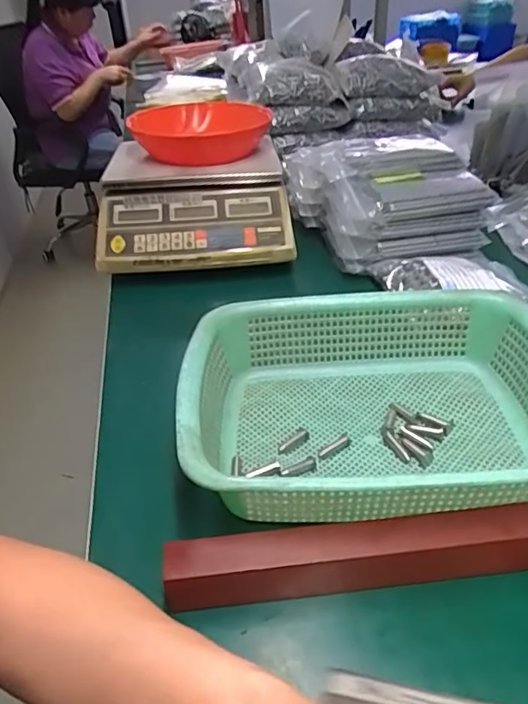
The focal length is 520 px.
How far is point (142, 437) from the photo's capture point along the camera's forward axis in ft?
2.338

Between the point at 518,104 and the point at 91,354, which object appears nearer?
the point at 518,104

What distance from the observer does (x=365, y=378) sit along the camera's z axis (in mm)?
501

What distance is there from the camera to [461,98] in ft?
4.272

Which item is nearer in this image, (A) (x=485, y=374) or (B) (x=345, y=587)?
(B) (x=345, y=587)

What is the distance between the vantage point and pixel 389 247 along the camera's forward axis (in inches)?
26.18

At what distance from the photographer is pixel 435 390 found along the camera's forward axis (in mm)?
483

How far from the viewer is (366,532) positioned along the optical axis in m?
0.331

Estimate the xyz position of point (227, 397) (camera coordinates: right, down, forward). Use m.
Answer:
(-0.033, 0.041, 0.469)

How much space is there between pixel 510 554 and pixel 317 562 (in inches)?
4.90

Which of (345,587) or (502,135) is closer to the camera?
(345,587)

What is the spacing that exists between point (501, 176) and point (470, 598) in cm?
75.2

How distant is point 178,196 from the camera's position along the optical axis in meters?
0.691

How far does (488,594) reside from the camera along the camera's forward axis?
372mm

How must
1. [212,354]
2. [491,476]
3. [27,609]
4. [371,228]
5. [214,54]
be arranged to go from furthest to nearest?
[214,54]
[371,228]
[212,354]
[491,476]
[27,609]

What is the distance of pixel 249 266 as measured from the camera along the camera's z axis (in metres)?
0.680

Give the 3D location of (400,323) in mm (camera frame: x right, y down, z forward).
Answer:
(129, -27, 491)

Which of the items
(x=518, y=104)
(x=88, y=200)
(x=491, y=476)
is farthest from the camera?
(x=88, y=200)

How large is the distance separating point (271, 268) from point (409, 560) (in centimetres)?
44.5

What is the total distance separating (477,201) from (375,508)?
1.535 ft

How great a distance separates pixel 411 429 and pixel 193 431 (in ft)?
0.643

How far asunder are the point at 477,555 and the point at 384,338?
0.731ft

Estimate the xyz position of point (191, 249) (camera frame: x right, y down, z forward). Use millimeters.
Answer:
(-91, -129, 658)
